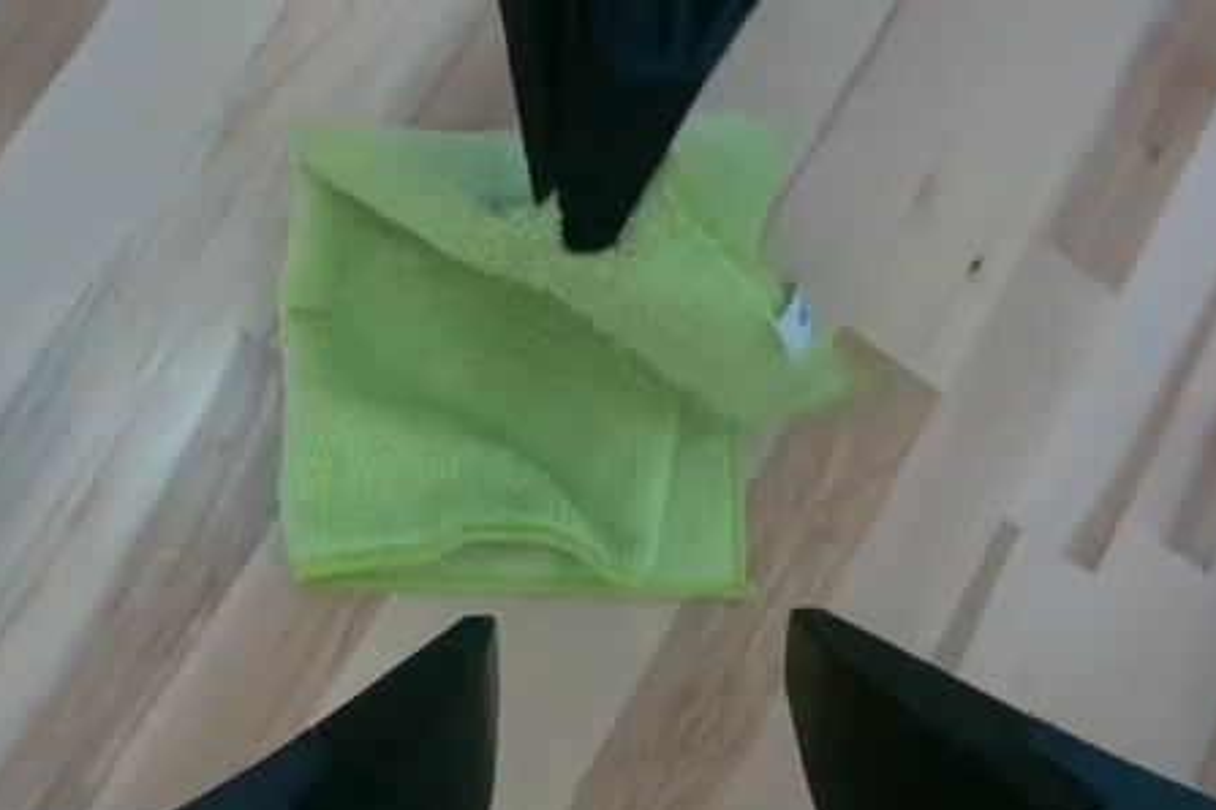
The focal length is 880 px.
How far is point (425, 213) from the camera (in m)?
0.276
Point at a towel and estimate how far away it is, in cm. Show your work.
Position in the image: (529, 381)
Edges: (285, 364), (837, 357)
Apparent size = √((837 - 285)² + (364 - 357)²) = 552 px
True size ≈ 18.9 cm
Distance = focal length · true size / apparent size = 880 · 18.9 / 552 = 30.1 cm
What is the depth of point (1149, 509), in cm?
33.4
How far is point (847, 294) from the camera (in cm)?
31.7
